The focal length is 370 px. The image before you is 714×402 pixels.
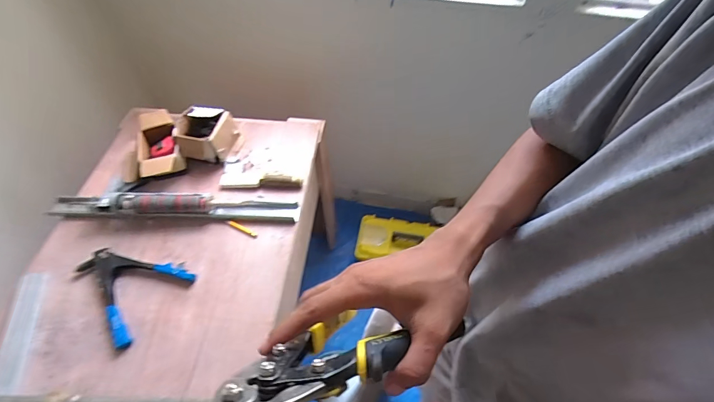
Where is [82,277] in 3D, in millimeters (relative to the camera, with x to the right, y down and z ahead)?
(-628, 176, 840)

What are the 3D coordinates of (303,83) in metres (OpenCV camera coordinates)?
(-0.243, -0.531, 1.658)

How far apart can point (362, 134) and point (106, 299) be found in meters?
1.062

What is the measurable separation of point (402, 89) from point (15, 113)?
63.56 inches

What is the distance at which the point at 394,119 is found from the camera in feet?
4.584

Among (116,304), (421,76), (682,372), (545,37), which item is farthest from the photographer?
(421,76)

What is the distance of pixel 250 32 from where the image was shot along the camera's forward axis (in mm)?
1433

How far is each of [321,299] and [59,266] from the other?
91.0 cm

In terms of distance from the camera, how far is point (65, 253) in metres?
0.892

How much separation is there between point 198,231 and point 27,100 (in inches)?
50.10

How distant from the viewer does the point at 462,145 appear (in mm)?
1470

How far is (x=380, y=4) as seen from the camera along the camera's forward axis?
3.325 feet

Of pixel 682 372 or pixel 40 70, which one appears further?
pixel 40 70

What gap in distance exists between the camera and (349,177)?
180.3cm

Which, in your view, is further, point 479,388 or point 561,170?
point 479,388

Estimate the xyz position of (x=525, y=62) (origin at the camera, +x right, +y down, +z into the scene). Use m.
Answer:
(0.508, -0.419, 1.110)

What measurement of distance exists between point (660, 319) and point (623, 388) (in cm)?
7.1

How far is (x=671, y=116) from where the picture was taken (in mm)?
240

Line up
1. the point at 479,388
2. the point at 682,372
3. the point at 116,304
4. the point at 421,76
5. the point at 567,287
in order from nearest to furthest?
the point at 682,372 < the point at 567,287 < the point at 479,388 < the point at 116,304 < the point at 421,76

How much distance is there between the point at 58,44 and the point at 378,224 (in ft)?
4.783

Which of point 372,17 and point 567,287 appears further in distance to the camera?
point 372,17

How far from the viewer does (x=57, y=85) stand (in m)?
1.574

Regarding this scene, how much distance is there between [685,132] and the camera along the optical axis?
0.230m
